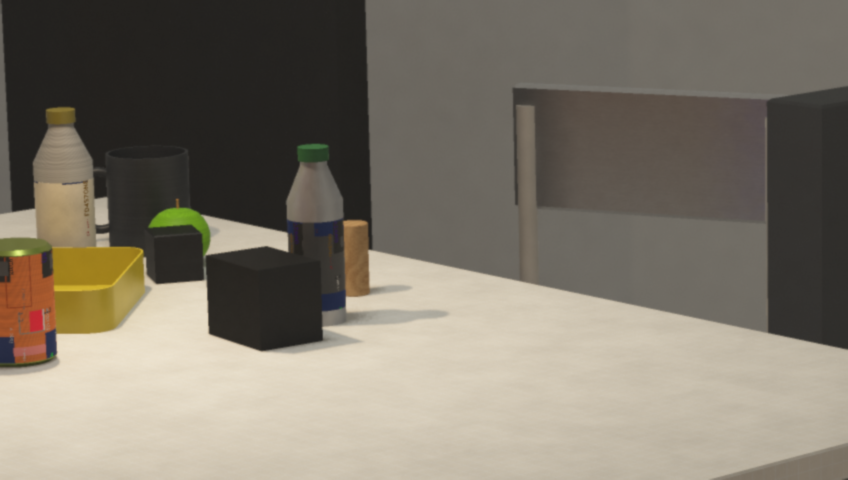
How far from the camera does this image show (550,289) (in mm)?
3239

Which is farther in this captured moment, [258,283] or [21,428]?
[258,283]

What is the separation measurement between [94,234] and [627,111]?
133.6 cm

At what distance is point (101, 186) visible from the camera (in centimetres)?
479.6

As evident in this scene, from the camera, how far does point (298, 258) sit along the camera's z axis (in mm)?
3030

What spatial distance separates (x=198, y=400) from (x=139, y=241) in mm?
666

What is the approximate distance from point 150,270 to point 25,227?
36.0cm

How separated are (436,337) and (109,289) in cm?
32.5

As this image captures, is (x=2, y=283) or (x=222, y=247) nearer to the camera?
(x=2, y=283)

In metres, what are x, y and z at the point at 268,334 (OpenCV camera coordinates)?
(-0.146, 0.089, 2.996)

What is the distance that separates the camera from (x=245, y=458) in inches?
102.83

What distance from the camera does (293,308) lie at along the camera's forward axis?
300.8cm

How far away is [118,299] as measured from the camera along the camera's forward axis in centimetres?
312.7

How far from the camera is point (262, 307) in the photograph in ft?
9.803

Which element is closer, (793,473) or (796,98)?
(793,473)

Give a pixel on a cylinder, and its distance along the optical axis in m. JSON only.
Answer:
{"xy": [356, 258], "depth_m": 3.220}

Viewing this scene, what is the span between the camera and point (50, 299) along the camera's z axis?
9.727 ft

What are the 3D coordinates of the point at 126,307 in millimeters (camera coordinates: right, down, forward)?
(-295, 67, 3170)
